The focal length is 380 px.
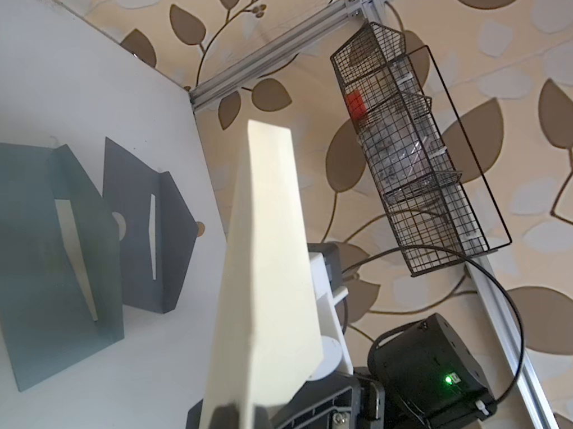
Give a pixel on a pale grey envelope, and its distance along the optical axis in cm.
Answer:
(35, 257), 33.7 cm

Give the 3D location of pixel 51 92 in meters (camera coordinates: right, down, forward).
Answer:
(-0.291, -0.141, 0.431)

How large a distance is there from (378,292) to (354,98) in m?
0.324

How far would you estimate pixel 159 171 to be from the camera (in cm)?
59.2

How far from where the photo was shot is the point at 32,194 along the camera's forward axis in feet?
1.168

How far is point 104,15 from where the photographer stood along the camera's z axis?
22.75 inches

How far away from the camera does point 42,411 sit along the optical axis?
0.300m

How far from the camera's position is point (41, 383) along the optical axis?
0.306 metres

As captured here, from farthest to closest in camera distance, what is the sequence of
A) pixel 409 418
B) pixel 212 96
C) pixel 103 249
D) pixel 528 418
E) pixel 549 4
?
pixel 212 96 → pixel 549 4 → pixel 528 418 → pixel 103 249 → pixel 409 418

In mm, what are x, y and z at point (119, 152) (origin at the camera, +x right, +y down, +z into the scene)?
(-241, -83, 512)

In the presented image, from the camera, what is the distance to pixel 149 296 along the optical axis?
1.537 feet

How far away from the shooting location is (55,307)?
341 millimetres

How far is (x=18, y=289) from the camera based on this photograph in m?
0.312

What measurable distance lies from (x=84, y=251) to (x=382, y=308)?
0.517 metres

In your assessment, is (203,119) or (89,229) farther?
(203,119)

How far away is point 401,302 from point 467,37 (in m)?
0.452

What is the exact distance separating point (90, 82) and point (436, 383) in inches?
20.79

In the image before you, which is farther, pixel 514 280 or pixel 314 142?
pixel 314 142
